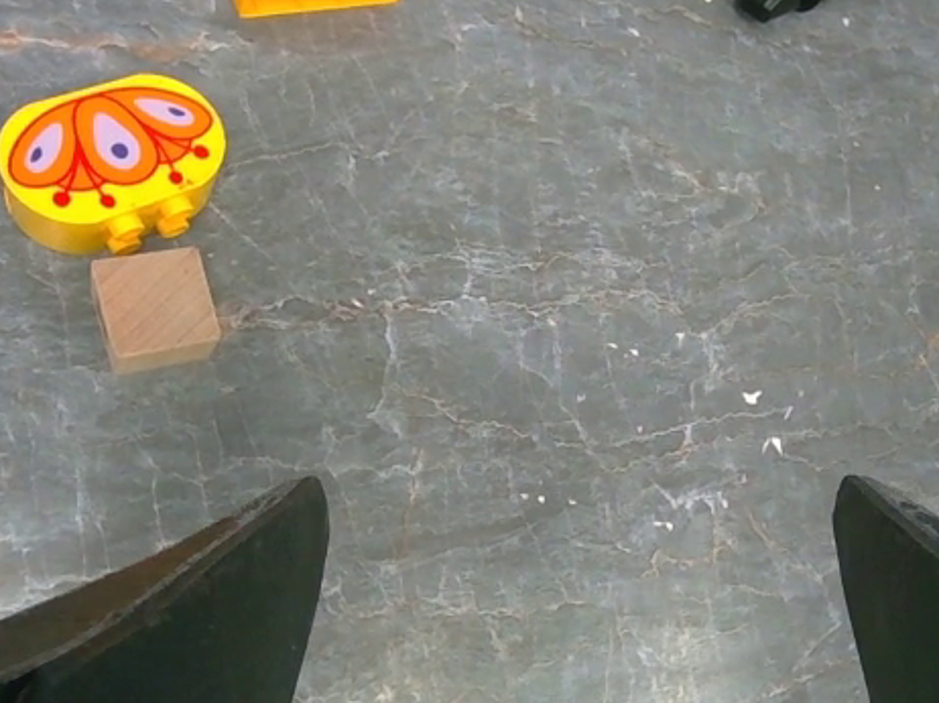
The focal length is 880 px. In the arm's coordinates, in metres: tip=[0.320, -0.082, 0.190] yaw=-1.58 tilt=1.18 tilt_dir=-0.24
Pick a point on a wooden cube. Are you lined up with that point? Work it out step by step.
Wooden cube: pixel (149, 287)
Spot straight below the gripper: (330, 549)
Gap right in the picture ≈ -0.066 m
Gap up in the picture ≈ 0.074 m
Picture right, in the arm's axes = (cos(yaw), sin(yaw)) = (cos(-1.58), sin(-1.58)) = (-0.009, -1.000)
Picture up, in the arm's axes = (-sin(yaw), cos(yaw)) = (1.000, -0.009)
Move = gap right × picture right + gap up × picture up = -0.066 × (-0.009, -1.000) + 0.074 × (1.000, -0.009) = (0.075, 0.065) m
New position = tip + move = (0.320, -0.082) + (0.075, 0.065) = (0.395, -0.017) m
Length of the move = √(0.075² + 0.065²) = 0.099 m
Lined up (within 0.02 m)? 0.099 ≥ 0.02, so no
